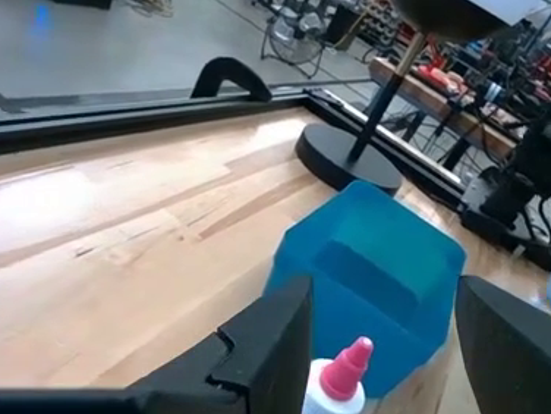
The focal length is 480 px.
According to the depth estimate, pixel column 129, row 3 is 400.5 cm from the camera.
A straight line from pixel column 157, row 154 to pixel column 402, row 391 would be 30.2 cm long.
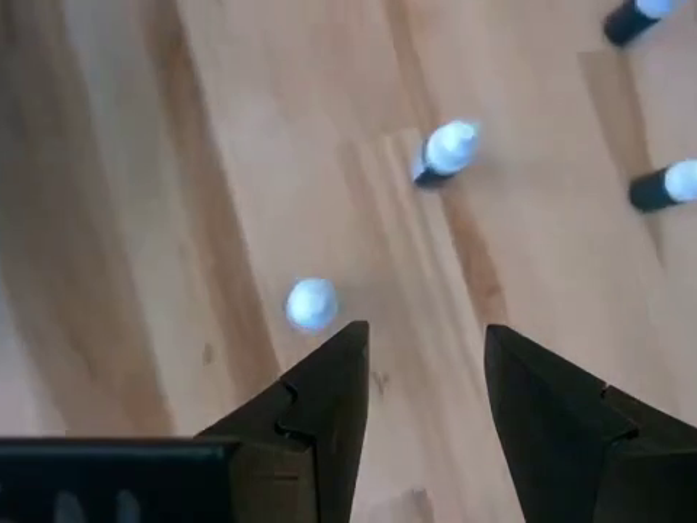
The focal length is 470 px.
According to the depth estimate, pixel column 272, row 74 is 20.9 cm from the camera.
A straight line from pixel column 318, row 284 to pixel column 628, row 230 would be 16.0 cm long.
